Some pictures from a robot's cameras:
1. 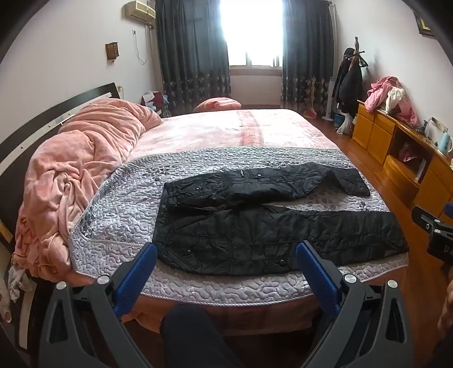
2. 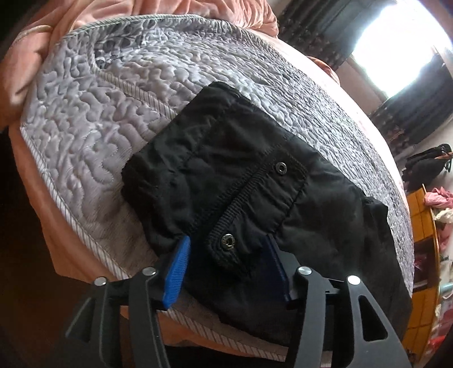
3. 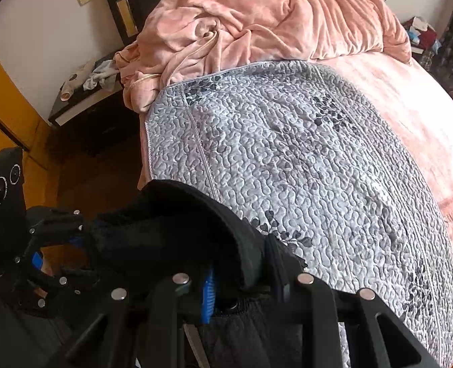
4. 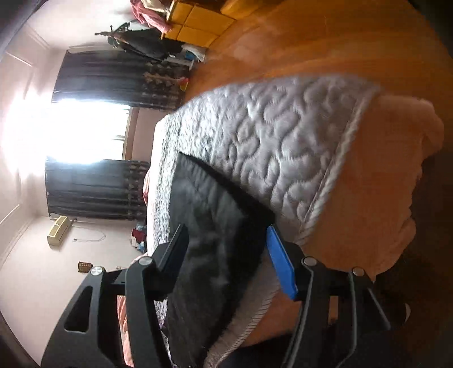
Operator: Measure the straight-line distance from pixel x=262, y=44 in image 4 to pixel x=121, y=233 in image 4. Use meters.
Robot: The distance is about 3.672 m.
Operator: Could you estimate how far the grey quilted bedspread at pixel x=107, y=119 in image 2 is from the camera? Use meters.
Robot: It's about 0.152 m away.
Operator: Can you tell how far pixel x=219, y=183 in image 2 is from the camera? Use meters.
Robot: That's 0.135 m.
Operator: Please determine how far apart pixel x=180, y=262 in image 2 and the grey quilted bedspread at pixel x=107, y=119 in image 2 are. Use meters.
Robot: approx 0.175 m
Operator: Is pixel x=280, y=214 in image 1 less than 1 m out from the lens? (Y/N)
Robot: Y
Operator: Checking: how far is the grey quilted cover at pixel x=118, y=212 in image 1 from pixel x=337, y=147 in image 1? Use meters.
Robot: My estimate is 1.277 m.
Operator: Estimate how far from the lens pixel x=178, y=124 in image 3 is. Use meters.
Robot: 0.616 m or so.
